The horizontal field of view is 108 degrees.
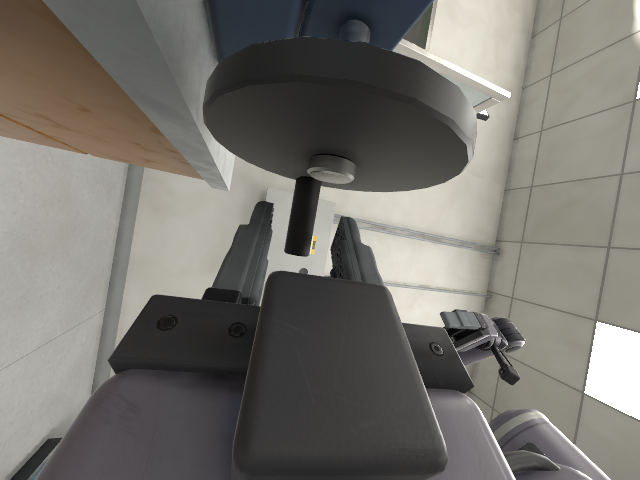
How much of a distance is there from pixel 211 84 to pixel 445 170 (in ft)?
0.322

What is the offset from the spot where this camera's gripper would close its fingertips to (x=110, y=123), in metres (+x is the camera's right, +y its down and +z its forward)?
(-0.169, -0.091, 0.043)

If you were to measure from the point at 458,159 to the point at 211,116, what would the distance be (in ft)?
0.317

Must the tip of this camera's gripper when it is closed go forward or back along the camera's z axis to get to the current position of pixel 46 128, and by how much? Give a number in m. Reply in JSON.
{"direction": "forward", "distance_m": 0.093}

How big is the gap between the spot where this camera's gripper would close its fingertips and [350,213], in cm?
217.6

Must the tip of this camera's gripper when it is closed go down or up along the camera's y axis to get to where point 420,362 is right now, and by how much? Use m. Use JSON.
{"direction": "down", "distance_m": 0.045}

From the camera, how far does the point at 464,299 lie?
2.801 metres

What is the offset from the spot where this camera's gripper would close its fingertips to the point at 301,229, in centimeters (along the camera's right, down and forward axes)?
(-0.2, 0.2, -0.3)

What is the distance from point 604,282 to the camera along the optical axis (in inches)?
78.26

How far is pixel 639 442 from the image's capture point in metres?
1.701

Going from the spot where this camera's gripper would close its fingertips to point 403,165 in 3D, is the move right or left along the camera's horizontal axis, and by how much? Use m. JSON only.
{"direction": "right", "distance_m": 0.049}

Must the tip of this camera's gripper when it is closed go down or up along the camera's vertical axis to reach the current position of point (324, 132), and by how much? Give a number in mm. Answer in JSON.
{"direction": "up", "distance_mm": 31}

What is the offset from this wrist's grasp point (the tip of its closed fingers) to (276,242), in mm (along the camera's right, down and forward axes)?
(-345, 29, 1761)

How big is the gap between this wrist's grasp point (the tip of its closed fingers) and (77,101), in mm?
185

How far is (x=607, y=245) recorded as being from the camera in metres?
2.005

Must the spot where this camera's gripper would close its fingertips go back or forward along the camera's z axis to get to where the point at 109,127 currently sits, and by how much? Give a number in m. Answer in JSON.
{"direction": "forward", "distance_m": 0.055}

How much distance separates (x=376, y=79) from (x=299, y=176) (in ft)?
0.340

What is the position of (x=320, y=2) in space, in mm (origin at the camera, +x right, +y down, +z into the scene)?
(0, -109, 108)

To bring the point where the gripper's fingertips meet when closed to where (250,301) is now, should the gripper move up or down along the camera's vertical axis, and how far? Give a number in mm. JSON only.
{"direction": "down", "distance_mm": 32}

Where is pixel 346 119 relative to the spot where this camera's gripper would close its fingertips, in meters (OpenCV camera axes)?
(0.019, -0.030, -0.082)
